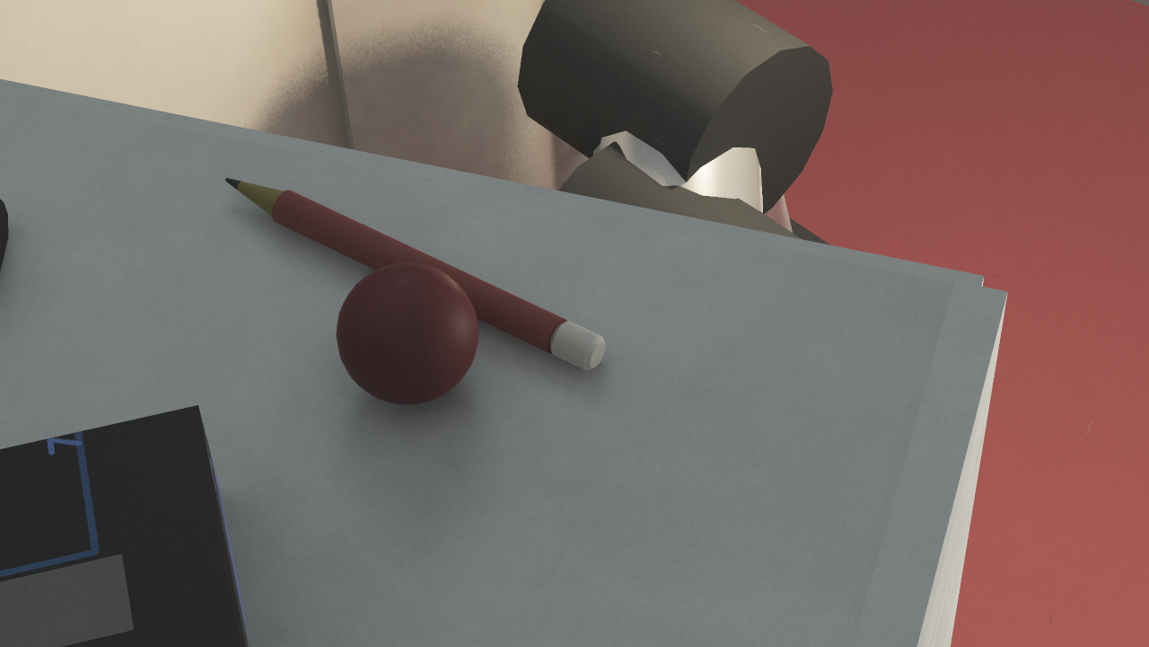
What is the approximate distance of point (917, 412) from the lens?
0.43 meters

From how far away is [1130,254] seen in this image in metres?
1.26

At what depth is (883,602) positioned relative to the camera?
1.310 feet

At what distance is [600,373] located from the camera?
43.9cm

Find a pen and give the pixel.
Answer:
[393, 251]

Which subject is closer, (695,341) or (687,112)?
(695,341)

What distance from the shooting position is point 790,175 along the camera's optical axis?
0.93 meters

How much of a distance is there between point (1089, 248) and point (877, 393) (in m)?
0.87

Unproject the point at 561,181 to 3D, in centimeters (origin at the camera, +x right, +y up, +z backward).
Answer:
(-0.7, 7.4, -114.8)

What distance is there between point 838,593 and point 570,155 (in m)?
0.75

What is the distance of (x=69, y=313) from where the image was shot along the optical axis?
1.492 feet

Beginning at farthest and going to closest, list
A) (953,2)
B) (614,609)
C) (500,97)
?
(953,2) → (500,97) → (614,609)

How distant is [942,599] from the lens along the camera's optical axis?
0.45 m

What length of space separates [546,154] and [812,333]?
2.280 ft

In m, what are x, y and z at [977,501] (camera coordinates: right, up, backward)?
(0.210, -0.093, -1.149)

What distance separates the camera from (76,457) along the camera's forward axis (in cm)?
39.4

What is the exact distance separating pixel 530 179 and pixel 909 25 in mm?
371

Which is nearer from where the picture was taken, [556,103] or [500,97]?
[556,103]
